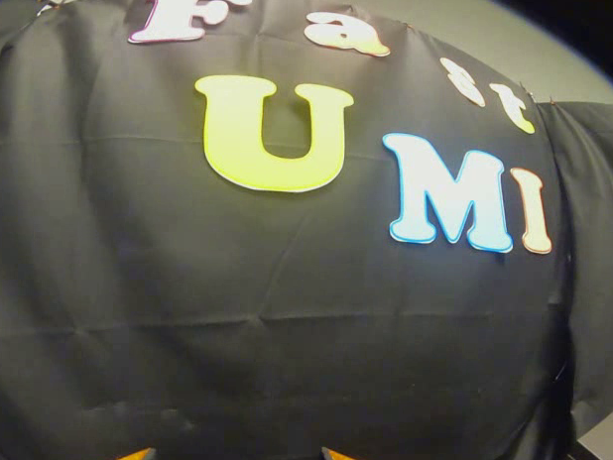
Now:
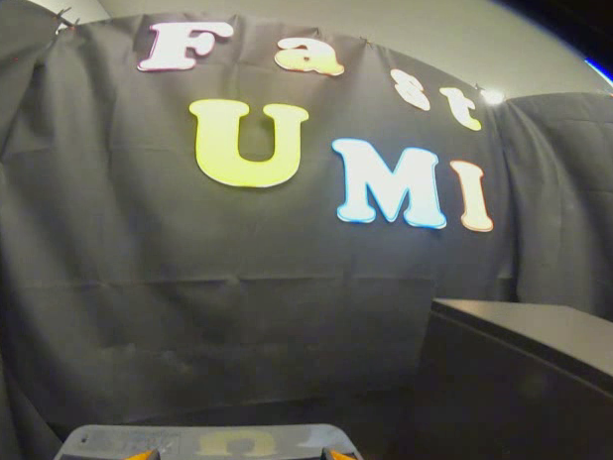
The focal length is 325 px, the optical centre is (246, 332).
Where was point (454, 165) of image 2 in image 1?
[515, 173]
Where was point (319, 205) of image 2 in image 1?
[368, 219]
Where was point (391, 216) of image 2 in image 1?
[453, 236]
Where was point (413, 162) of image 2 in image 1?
[476, 168]
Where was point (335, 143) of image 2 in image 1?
[386, 138]
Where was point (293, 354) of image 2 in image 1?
[325, 411]
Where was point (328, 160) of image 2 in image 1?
[379, 159]
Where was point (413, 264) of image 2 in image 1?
[473, 297]
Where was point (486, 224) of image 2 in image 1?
[546, 245]
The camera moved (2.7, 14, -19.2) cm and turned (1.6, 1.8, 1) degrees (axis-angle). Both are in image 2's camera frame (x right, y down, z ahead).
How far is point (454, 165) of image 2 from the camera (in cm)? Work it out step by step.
In image 1: (515, 173)
Lens distortion: too large to triangulate
Estimated depth ≈ 79.0 cm
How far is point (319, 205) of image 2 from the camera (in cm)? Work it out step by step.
In image 1: (368, 219)
Lens distortion: too large to triangulate
Estimated depth ≈ 77.5 cm
